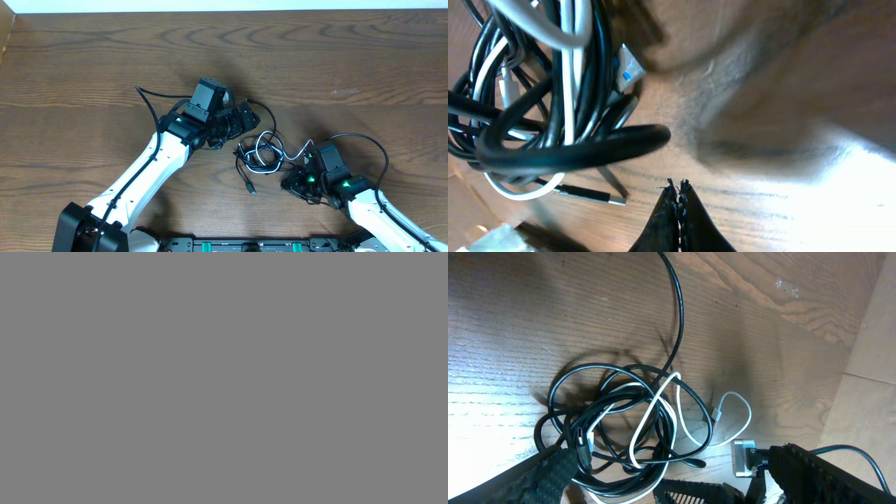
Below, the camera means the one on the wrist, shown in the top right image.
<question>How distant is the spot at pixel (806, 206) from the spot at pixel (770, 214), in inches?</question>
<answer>0.6</answer>
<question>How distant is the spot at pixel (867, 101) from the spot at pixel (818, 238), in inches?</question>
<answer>2.4</answer>
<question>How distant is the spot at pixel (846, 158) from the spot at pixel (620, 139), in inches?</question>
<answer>2.7</answer>
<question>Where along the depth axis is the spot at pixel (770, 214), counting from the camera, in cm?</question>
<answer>9.7</answer>
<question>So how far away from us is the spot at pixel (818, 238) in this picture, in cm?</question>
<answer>9.0</answer>
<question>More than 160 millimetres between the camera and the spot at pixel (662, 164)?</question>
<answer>No</answer>
